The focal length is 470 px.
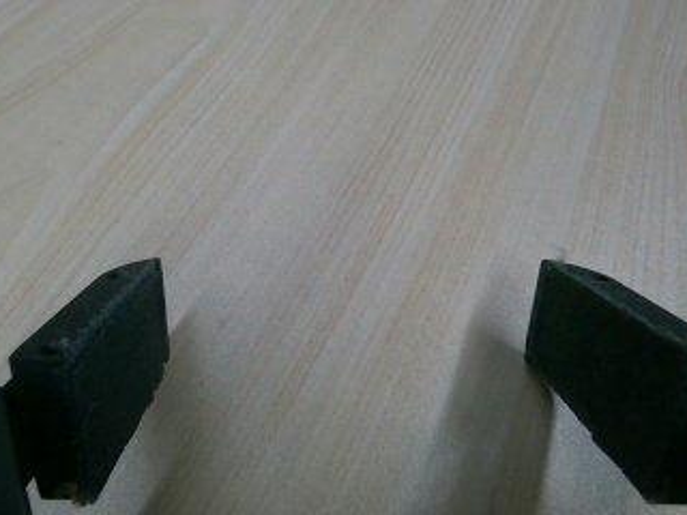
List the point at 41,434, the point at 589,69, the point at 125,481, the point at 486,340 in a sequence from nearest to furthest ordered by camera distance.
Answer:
the point at 41,434, the point at 125,481, the point at 486,340, the point at 589,69

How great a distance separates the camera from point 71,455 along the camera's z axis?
60 mm

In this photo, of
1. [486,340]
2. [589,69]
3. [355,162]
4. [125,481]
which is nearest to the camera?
[125,481]

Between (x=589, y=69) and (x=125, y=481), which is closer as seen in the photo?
(x=125, y=481)

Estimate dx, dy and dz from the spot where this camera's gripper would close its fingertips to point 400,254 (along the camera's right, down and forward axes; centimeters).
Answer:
(1.3, -0.8, 0.3)

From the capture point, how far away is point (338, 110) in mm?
138

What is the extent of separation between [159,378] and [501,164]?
0.10m

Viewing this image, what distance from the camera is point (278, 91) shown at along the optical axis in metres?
0.14

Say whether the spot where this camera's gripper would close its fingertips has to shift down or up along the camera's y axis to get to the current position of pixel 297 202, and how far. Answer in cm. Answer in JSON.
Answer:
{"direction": "up", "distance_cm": 2.2}

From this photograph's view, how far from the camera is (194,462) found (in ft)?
0.30

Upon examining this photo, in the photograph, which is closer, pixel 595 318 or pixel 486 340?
pixel 595 318

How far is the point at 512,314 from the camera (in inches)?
4.38

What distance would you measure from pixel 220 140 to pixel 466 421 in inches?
3.76

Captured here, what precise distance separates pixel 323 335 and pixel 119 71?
0.347ft

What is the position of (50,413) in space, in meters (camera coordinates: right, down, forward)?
(-0.038, 0.020, 0.058)

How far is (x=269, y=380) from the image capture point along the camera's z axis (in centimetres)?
9.9

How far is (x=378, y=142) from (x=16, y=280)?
100 millimetres

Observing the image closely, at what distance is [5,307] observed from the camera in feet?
0.33

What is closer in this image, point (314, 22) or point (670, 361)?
point (670, 361)

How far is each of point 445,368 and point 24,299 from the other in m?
0.10

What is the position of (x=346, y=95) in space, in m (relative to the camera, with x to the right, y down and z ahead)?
(0.001, -0.049, 0.141)

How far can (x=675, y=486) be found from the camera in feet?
0.22

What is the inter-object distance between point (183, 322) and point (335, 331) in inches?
1.37

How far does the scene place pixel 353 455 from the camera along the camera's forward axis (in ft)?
0.31

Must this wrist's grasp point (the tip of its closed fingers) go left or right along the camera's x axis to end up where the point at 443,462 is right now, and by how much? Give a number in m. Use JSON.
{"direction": "right", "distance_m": 0.019}

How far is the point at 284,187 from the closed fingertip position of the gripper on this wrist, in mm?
32

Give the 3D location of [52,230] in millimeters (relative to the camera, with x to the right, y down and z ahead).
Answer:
(-74, -7, 112)
